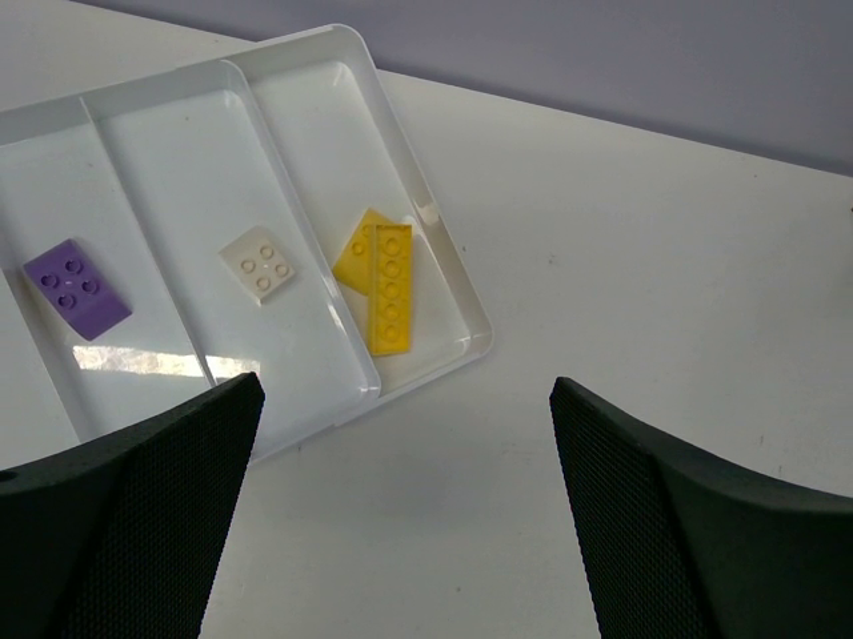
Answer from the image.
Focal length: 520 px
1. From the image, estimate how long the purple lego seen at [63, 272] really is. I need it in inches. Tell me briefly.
around 2.4 inches
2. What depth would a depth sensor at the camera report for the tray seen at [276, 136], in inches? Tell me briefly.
15.5 inches.
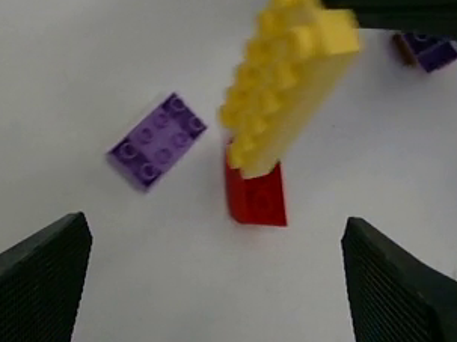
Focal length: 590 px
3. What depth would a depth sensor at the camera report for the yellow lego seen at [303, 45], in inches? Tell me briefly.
5.6 inches.
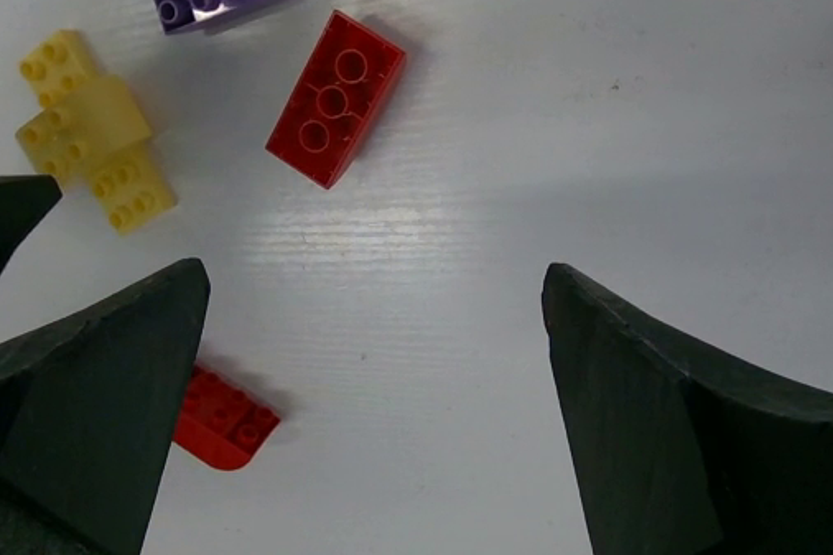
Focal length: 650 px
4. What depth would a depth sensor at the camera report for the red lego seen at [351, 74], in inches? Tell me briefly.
9.9 inches.
